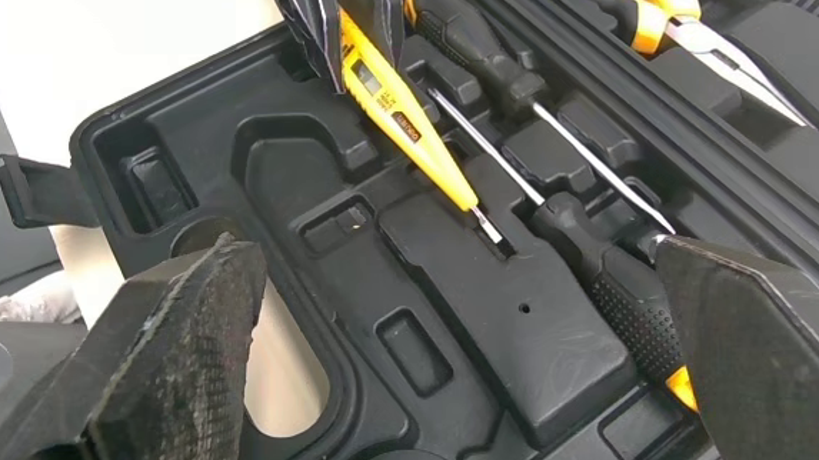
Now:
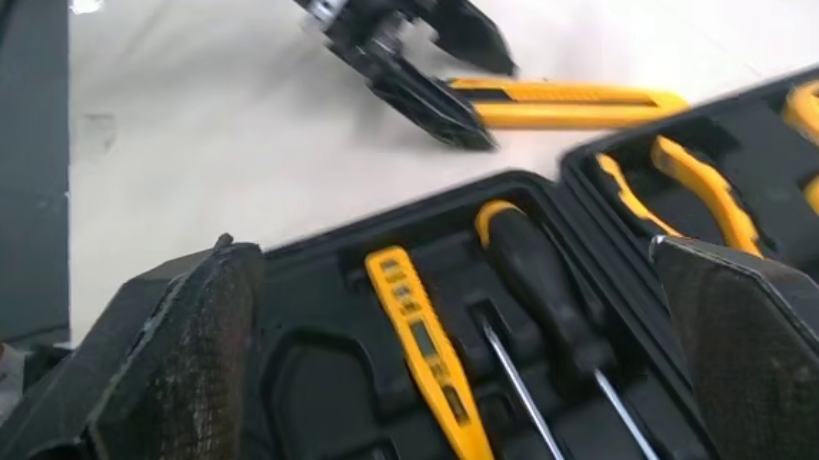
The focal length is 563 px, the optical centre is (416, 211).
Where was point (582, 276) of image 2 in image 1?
[507, 30]
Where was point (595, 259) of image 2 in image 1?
[516, 11]
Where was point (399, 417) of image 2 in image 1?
[365, 174]
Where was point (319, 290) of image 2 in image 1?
[267, 87]
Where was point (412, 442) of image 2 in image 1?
[381, 190]
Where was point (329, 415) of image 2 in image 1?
[301, 186]
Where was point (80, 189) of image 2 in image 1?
out of view
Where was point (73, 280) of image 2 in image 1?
[17, 137]
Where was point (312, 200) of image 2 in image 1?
[240, 24]
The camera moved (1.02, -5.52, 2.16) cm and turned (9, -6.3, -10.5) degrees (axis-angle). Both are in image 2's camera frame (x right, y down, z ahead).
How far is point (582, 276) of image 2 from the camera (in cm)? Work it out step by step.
Same point in image 1: (507, 30)
Lens distortion: small
Corrected for the turn = (507, 30) rotated by (-9, 6.3, 10.5) degrees = (591, 145)
Parallax in y = 145 − 276 = -131 px
Pixels from centre = 145 − 211 = -66 px
Depth = (focal length × move down − pixels from centre × move ahead) / parallax = (563 × (-5.52) − (-66) × 2.16) / (-131) = (-3107.76 − (-142.56)) / (-131) = -2965.2 / (-131) = 22.6 cm
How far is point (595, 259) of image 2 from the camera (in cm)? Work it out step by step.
Same point in image 1: (516, 11)
Lens distortion: small
Corrected for the turn = (516, 11) rotated by (-9, 6.3, 10.5) degrees = (603, 128)
Parallax in y = 128 − 259 = -131 px
Pixels from centre = 128 − 211 = -83 px
Depth = (focal length × move down − pixels from centre × move ahead) / parallax = (563 × (-5.52) − (-83) × 2.16) / (-131) = (-3107.76 − (-179.28)) / (-131) = -2928.48 / (-131) = 22.4 cm
